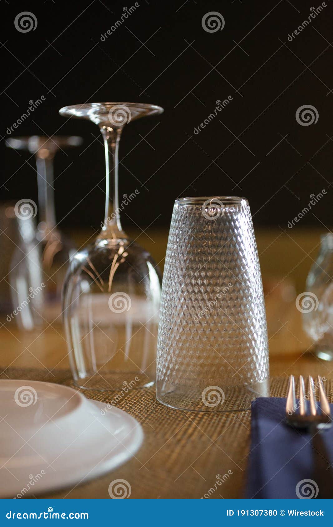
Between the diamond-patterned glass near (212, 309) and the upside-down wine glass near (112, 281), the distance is 98 millimeters.
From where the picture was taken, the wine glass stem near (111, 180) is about 557 millimeters away.
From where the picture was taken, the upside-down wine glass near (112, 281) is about 568 millimeters away.
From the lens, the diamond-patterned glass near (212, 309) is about 494 millimeters away.
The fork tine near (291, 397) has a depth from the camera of 486 millimeters.
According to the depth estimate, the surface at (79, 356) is 565 millimeters from the camera.
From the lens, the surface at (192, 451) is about 450 millimeters away.
